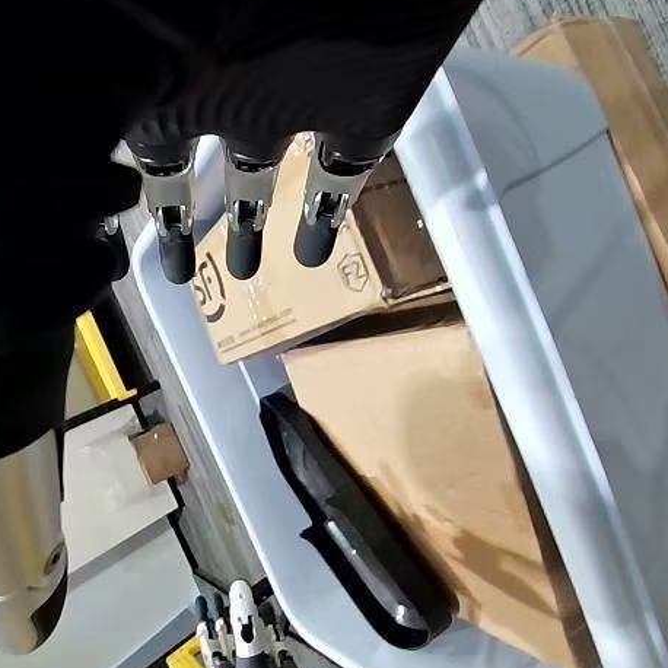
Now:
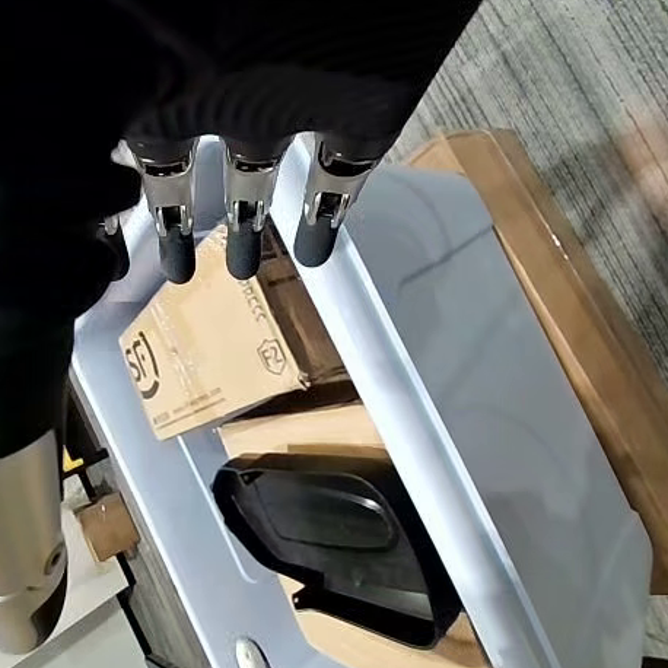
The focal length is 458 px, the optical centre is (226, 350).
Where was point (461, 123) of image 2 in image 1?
[574, 11]
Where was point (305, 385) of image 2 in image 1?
[388, 303]
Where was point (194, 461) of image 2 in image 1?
[255, 388]
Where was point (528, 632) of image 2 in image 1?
[620, 552]
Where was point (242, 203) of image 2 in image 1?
on the gripper
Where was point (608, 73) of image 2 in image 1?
out of view
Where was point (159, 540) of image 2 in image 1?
[220, 459]
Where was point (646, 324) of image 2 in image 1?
out of view
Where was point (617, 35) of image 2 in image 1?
out of view
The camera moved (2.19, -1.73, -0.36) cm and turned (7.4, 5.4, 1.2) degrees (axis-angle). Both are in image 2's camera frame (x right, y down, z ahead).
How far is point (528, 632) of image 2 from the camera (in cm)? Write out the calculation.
Same point in image 1: (620, 552)
Lens distortion: small
With the camera's turn undone = (620, 552) rotated by (-7.4, -5.4, -1.2) degrees = (577, 601)
Disparity in x = 577 − 528 = 49 px
Pixels from centre = 577 − 226 = 351 px
Depth = (focal length × move right − pixels from centre × move ahead) ÷ disparity = (458 × 2.19 − 351 × (-0.36)) ÷ 49 = (1003.02 − (-126.36)) ÷ 49 = 1129.38 ÷ 49 = 23.0 cm
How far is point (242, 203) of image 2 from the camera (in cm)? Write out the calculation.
Same point in image 1: it moves with the camera, so can't triangulate
Depth ≈ 14.5 cm
